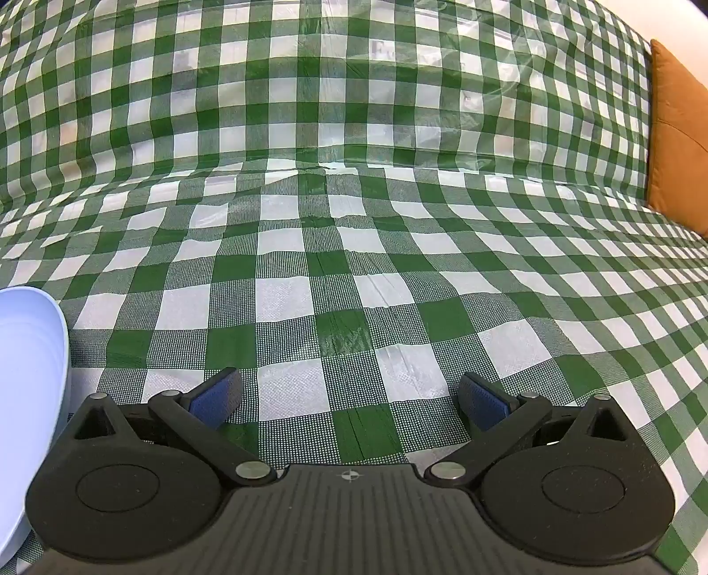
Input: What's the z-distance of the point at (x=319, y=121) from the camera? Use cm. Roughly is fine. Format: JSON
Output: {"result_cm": 32}
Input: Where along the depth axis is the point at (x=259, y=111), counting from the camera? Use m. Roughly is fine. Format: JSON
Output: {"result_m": 0.30}
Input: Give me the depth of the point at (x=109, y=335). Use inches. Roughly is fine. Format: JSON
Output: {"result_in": 7}
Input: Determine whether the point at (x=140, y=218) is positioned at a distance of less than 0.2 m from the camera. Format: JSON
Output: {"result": false}
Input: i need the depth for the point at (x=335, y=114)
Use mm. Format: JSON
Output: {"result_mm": 318}
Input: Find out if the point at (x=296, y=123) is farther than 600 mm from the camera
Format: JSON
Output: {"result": false}
